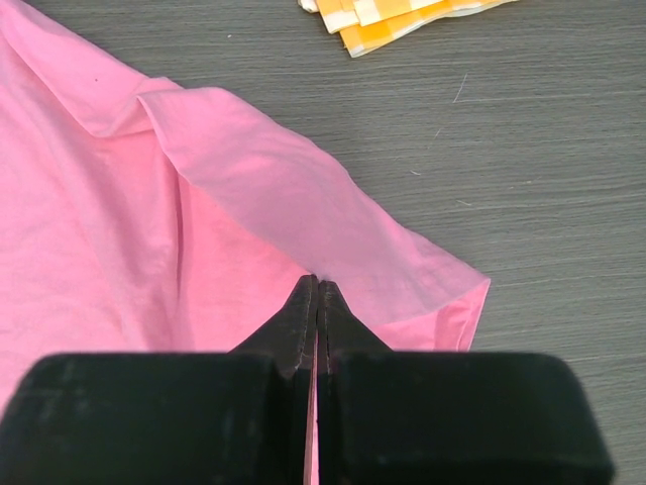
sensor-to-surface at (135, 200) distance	29.7 cm
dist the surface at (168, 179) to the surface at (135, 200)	3.0 cm
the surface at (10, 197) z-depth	29.1 cm
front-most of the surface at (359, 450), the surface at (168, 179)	The surface at (359, 450)
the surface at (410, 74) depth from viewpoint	32.2 cm
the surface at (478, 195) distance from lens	32.5 cm
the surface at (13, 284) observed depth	29.0 cm
